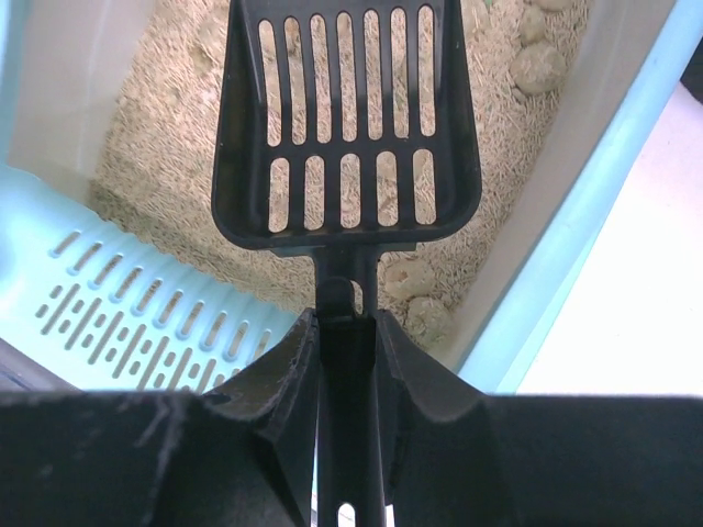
point (265, 360) vs point (357, 149), which is further away
1. point (265, 360) 2. point (357, 149)
Answer: 2
Along the viewing direction, how far away is point (210, 256)?
1. 47 cm 2. 32 cm
Answer: 2
Depth of point (86, 335) from the viewer?
1. 22 cm 2. 57 cm 3. 36 cm
Answer: 1
I'm trying to tell which is farther from the camera, point (446, 44) or point (649, 264).
1. point (649, 264) 2. point (446, 44)
Answer: 1
Where along the depth axis is point (510, 298), counting from the camera?
1. 19 cm 2. 9 cm 3. 4 cm 4. 2 cm
Answer: 1
dist point (265, 360) to point (86, 335)?
1. 24 cm 2. 12 cm 3. 17 cm
Answer: 3
